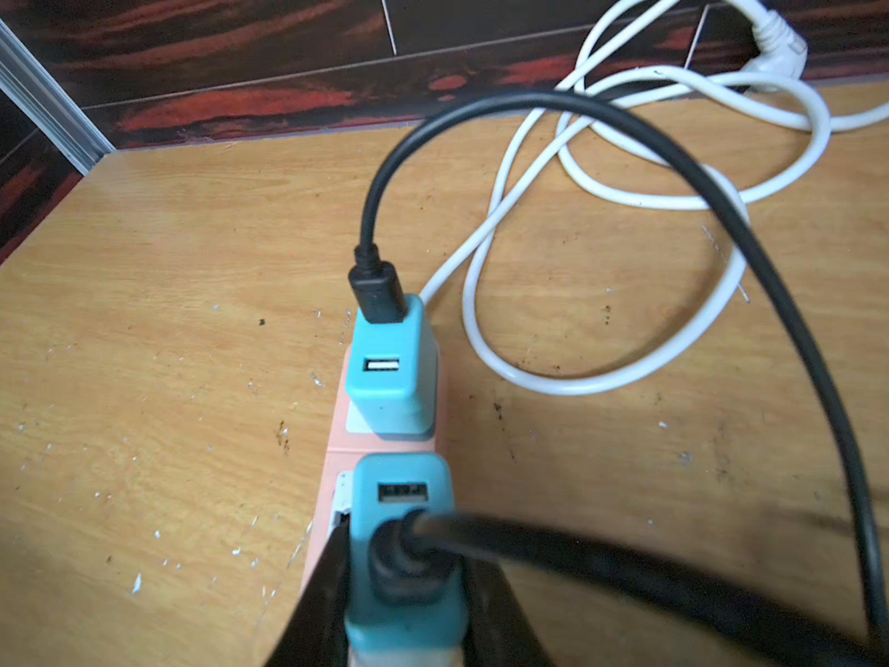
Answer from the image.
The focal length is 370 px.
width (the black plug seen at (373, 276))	0.015 meters.
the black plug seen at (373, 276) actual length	0.026 meters.
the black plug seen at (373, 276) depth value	0.117 meters.
